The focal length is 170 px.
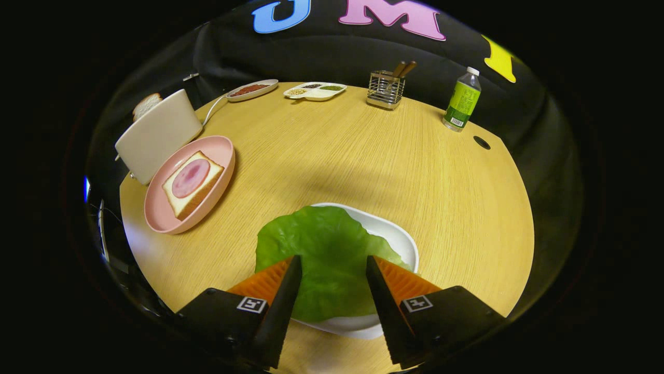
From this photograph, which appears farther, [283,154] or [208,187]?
[283,154]

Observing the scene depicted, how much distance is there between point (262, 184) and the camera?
0.23 metres

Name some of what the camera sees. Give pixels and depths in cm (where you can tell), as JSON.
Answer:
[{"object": "green lettuce leaf", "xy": [327, 249]}, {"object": "divided white dish", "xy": [315, 91], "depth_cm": 39.8}, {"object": "wire holder", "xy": [385, 89]}, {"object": "oval dish", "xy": [251, 89], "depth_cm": 45.1}, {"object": "white toaster", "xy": [158, 134]}, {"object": "green-labelled bottle", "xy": [461, 101], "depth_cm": 24.7}]

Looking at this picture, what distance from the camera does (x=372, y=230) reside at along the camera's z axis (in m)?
0.18

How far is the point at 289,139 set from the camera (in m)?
0.29

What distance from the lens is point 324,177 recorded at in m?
0.24

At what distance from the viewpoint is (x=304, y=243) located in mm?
151

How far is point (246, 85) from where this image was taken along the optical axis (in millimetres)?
485

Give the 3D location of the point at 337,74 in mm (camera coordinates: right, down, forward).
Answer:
(1, -512, 482)

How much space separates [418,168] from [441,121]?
24.6 centimetres

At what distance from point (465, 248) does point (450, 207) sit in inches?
2.84

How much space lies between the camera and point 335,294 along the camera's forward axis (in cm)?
12.3

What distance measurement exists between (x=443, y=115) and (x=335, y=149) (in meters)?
0.37

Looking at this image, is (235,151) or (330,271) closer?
(330,271)

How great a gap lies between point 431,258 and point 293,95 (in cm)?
50.5

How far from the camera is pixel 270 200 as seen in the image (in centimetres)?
21.4

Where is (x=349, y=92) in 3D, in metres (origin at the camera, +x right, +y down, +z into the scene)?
(0.037, -0.349, 0.427)

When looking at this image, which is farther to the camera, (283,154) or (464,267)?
(283,154)
